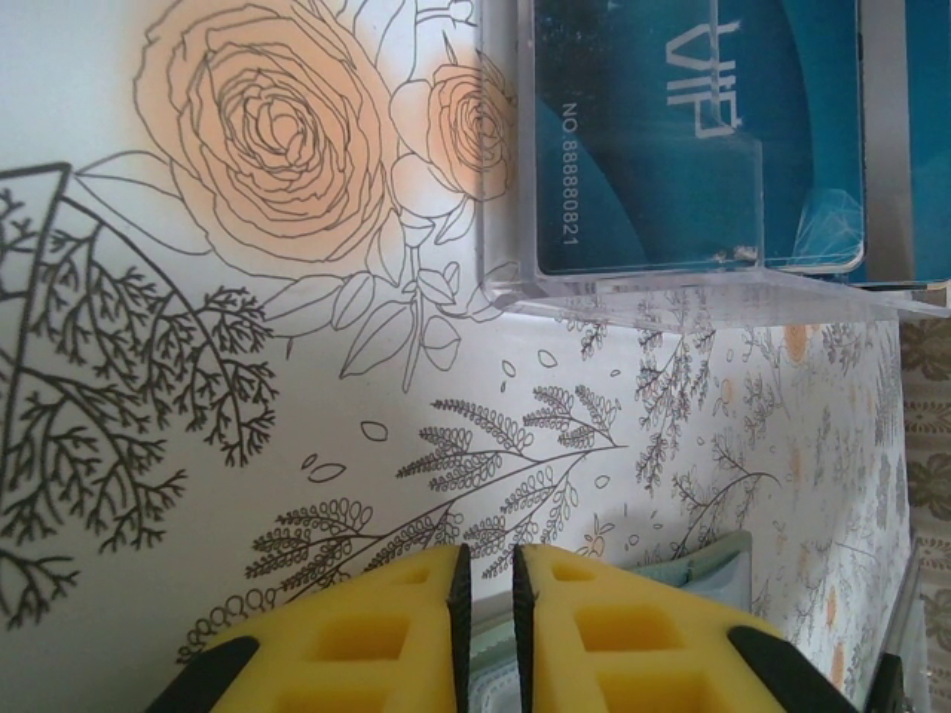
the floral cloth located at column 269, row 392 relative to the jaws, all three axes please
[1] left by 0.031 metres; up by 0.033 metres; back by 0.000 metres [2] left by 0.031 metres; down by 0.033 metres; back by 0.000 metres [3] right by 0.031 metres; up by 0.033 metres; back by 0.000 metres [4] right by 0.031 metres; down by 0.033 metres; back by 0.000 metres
1
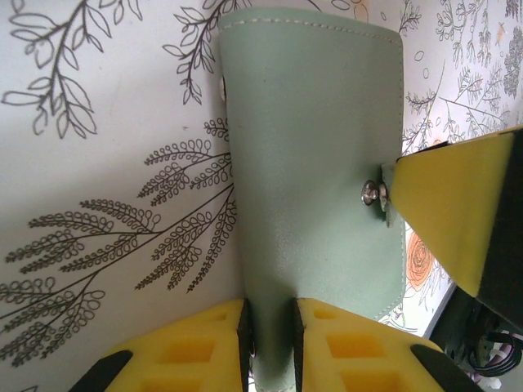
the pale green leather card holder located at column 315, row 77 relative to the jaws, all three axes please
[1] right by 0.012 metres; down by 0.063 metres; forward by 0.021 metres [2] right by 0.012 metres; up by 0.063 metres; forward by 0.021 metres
2
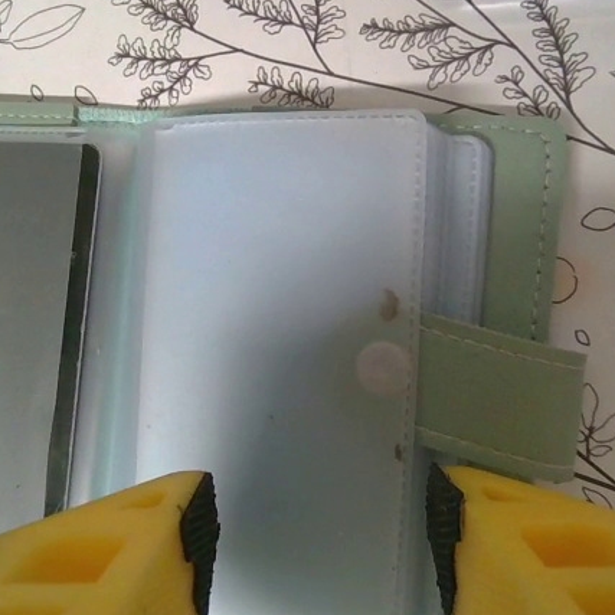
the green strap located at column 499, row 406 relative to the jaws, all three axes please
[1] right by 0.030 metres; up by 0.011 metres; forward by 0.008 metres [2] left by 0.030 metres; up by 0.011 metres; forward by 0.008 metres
1
